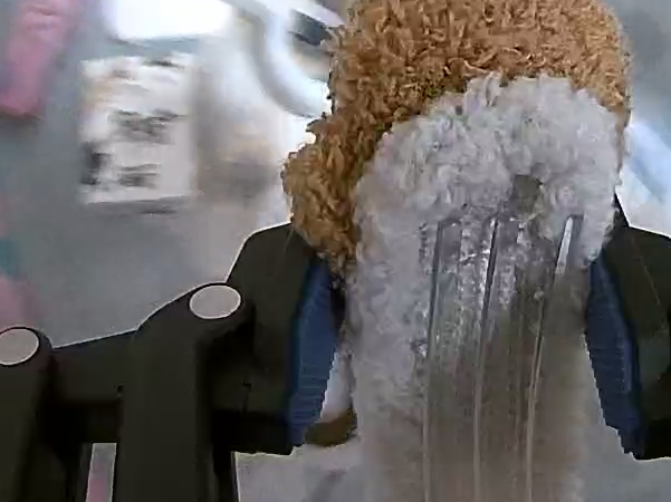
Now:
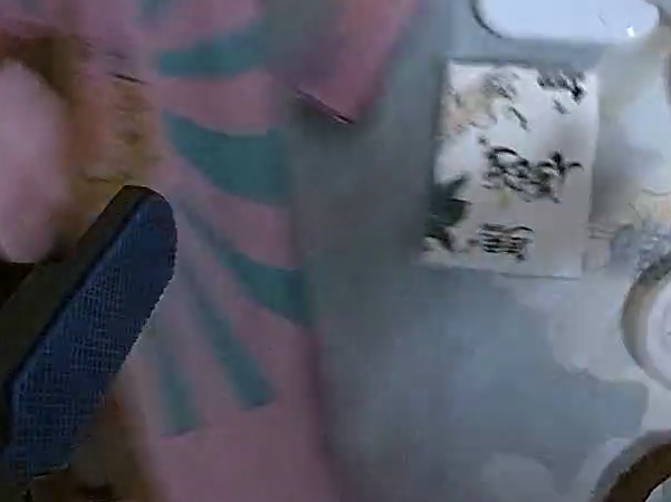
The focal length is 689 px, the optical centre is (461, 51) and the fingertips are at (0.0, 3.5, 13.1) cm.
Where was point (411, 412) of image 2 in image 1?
[93, 322]
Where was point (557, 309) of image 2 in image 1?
[184, 227]
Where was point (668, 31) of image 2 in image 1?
[241, 20]
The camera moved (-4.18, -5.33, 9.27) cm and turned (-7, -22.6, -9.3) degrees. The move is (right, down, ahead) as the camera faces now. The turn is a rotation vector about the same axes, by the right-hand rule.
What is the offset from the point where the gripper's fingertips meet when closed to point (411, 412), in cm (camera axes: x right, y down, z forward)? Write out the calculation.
In image 1: (93, 322)
Lens distortion: significant, but it mostly cancels in the depth
With the camera's turn undone = (93, 322) rotated by (7, 22.6, 9.3) degrees = (374, 170)
Parallax in y = 170 - 412 = -242 px
Pixels from centre = 170 - 51 = 119 px
Depth = (focal length * move down - pixels from centre * move ahead) / parallax = (689 * (-5.33) - 119 * 9.27) / (-242) = (-3672.37 - 1103.13) / (-242) = -4775.5 / (-242) = 19.7 cm
Right of the camera ≈ -1.6 cm
Down from the camera ≈ 11.5 cm
Offset = (right, down, depth) - fingertips = (-1.6, 11.5, 19.7) - (0.0, 3.5, 13.1) = (-1.6, 8.0, 6.6) cm
Between the fingers? no
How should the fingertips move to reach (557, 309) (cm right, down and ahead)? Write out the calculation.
In image 1: (184, 227)
Lens distortion: significant, but it mostly cancels in the depth
With the camera's turn undone = (184, 227) rotated by (7, 22.6, 9.3) degrees = (456, 108)
Parallax in y = 108 - 309 = -201 px
Pixels from centre = 108 - 51 = 57 px
Depth = (focal length * move down - pixels from centre * move ahead) / parallax = (689 * (-5.33) - 57 * 9.27) / (-201) = (-3672.37 - 528.39) / (-201) = -4200.76 / (-201) = 20.9 cm
Right of the camera ≈ 3.1 cm
Down from the camera ≈ 8.3 cm
Offset = (right, down, depth) - fingertips = (3.1, 8.3, 20.9) - (0.0, 3.5, 13.1) = (3.1, 4.8, 7.8) cm
Between the fingers? no
